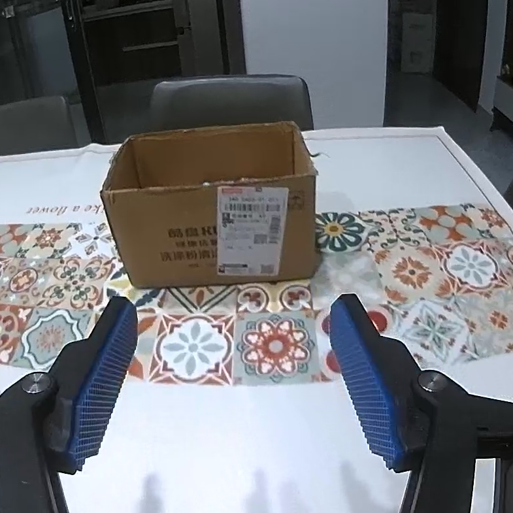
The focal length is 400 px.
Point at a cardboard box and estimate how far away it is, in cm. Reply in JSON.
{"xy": [191, 202], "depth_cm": 42.1}
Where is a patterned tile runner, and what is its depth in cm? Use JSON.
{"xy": [446, 281], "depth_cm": 45.2}
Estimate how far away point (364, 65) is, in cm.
152.8
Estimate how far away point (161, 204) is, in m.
0.422
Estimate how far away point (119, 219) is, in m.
0.434
